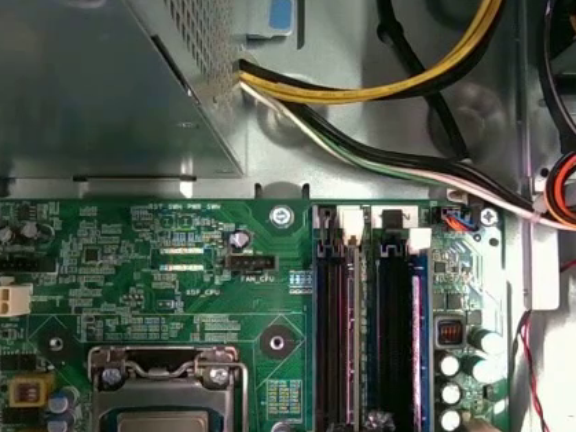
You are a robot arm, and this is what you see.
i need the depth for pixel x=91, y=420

0.18 meters.

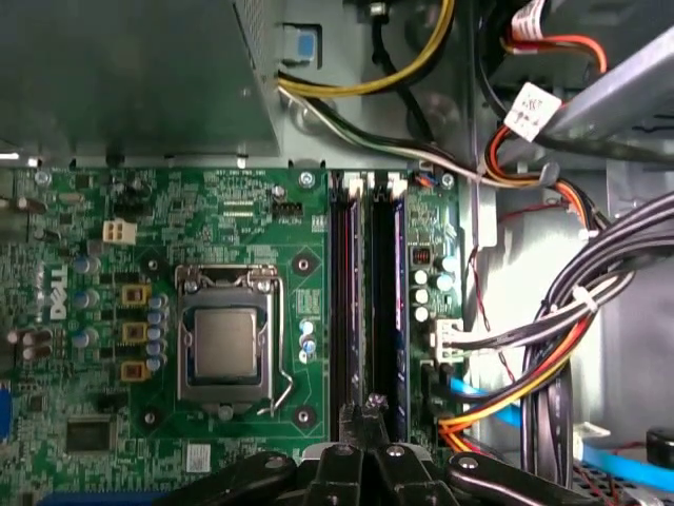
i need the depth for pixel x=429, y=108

0.23 meters.

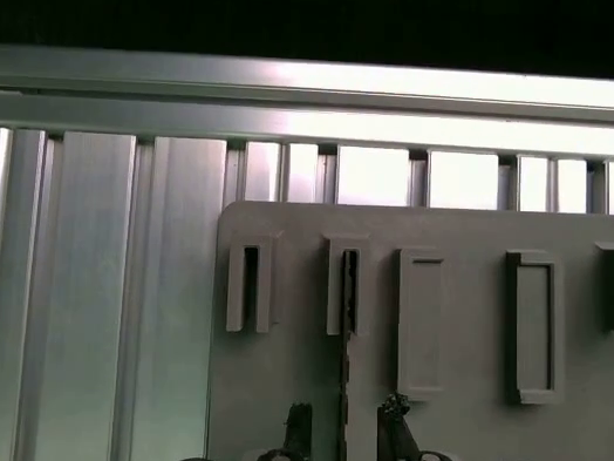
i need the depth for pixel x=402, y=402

0.18 meters.

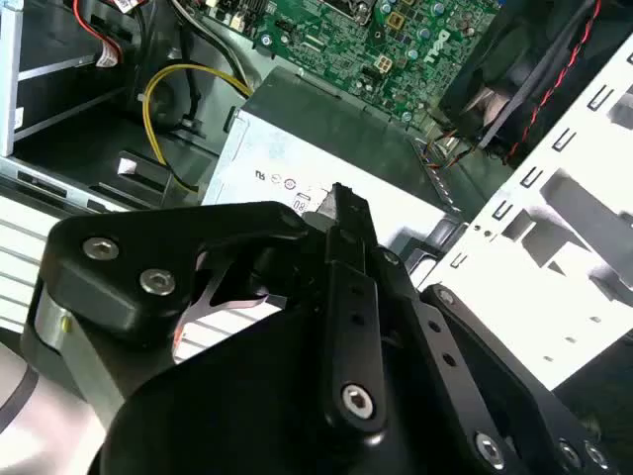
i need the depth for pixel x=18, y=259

0.24 meters.

